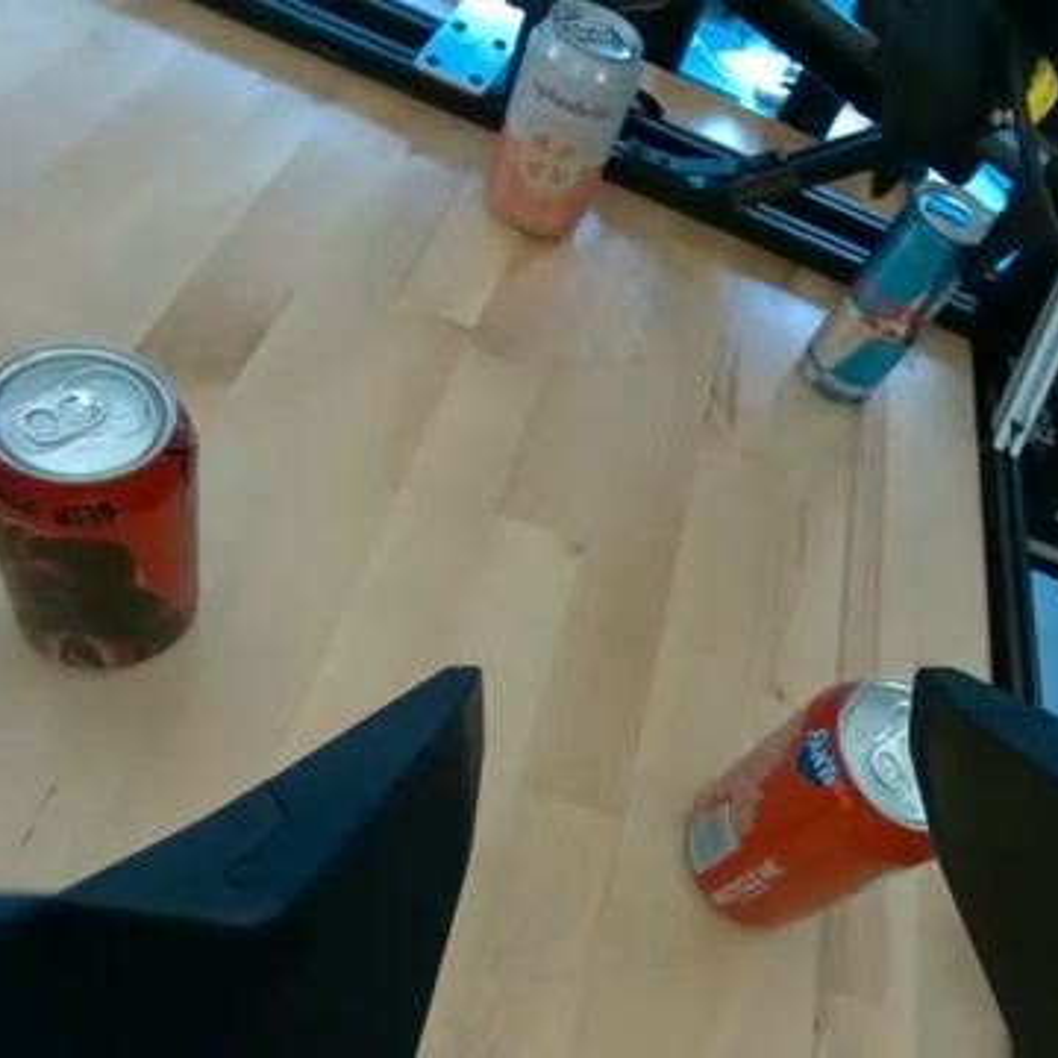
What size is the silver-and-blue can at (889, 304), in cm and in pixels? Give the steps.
Physical span ≈ 14.0 cm
Edge pixels: (827, 395), (967, 191)
Apparent span = sqrt((967 - 827)^2 + (395 - 191)^2) = 247 px
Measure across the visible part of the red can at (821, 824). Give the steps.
Physical span ≈ 5.9 cm
Edge pixels: (777, 730), (852, 889)
Apparent span = sqrt((852 - 777)^2 + (889 - 730)^2) = 176 px
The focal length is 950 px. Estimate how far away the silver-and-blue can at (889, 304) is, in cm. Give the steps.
Distance = focal length * physical span / apparent span = 950 * 14.0 / 247 = 53.8 cm
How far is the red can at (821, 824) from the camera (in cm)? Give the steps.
Distance = focal length * physical span / apparent span = 950 * 5.9 / 176 = 31.8 cm
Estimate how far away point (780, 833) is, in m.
0.33
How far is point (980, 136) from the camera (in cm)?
51.4
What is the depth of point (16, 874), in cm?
32.1
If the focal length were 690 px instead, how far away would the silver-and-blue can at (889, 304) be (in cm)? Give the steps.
Distance = focal length * physical span / apparent span = 690 * 14.0 / 247 = 39.1 cm
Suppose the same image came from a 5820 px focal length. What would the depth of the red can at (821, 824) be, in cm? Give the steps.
Distance = focal length * physical span / apparent span = 5820 * 5.9 / 176 = 195.1 cm
